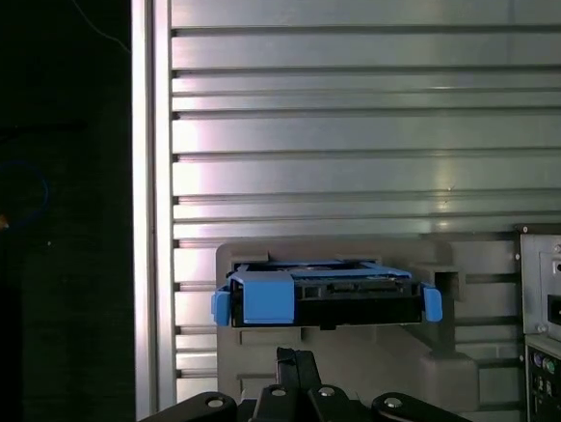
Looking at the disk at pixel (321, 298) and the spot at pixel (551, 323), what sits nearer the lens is the disk at pixel (321, 298).
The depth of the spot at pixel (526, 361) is 344 mm.
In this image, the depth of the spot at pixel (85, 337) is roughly 1142 mm.
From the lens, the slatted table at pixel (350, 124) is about 362 mm away.
